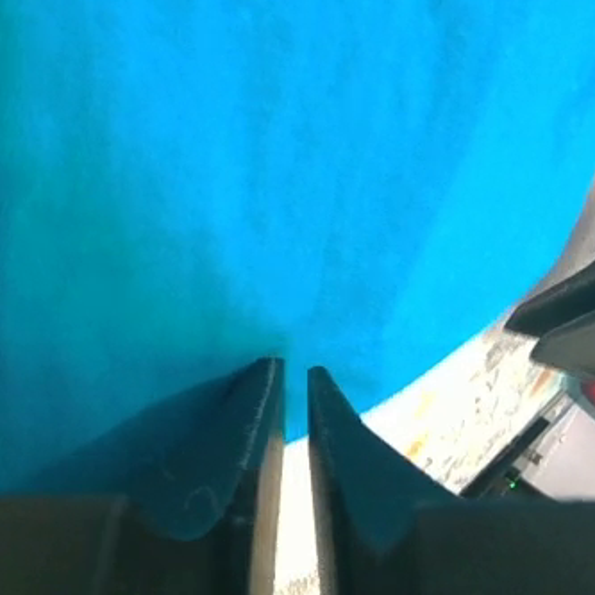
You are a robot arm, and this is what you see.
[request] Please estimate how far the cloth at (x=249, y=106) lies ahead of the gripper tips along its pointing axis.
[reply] 0.6 centimetres forward.
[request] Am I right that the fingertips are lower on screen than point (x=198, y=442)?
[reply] No.
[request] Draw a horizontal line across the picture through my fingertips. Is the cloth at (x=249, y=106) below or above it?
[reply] Above.
